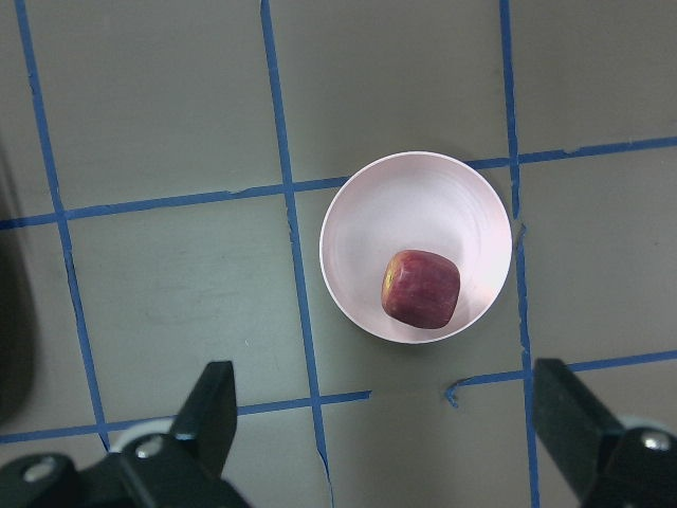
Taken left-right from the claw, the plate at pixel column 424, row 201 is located 61 mm to the right.
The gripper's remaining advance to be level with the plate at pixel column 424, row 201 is 368 mm.
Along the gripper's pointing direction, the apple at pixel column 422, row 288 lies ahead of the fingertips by 290 mm.
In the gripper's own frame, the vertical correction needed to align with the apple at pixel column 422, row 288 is 55 mm down.
